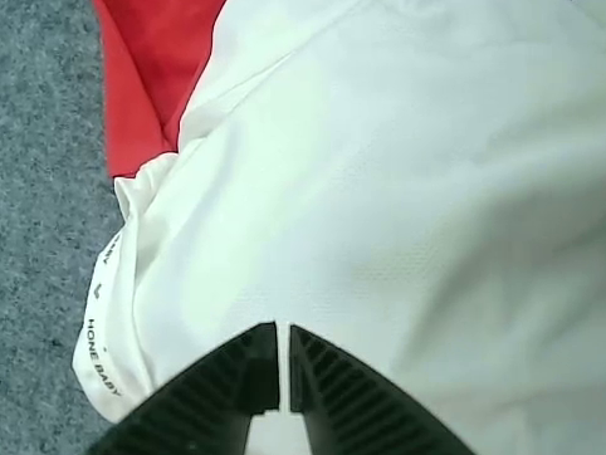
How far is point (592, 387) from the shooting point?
0.536 ft

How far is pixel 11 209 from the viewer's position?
0.872 ft

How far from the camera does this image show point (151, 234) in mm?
186

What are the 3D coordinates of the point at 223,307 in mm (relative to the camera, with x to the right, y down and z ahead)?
(-22, 22, 157)

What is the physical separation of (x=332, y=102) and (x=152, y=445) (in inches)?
4.25

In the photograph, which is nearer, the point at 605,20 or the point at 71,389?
the point at 605,20

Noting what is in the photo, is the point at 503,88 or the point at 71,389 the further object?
the point at 71,389

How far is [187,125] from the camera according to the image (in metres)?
0.215

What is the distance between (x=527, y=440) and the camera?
0.162 m

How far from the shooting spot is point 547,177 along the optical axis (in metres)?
0.146

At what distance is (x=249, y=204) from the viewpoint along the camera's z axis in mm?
165

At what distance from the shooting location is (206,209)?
0.567 feet

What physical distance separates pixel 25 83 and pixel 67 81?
0.020m

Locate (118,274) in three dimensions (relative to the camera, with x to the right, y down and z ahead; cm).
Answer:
(-5.9, 1.5, 18.2)

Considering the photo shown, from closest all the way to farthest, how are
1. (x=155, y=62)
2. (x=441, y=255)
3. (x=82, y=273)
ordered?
(x=441, y=255), (x=155, y=62), (x=82, y=273)

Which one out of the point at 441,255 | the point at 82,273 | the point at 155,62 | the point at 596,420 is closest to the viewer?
the point at 441,255

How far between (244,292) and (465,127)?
7.4 centimetres

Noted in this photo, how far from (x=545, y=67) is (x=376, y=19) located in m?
0.052

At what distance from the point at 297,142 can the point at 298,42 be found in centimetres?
4.5

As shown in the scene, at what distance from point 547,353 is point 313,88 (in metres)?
0.101

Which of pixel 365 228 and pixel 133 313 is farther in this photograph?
pixel 133 313

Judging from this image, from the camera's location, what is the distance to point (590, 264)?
0.157 m

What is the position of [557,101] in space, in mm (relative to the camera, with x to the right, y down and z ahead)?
(66, -33, 149)
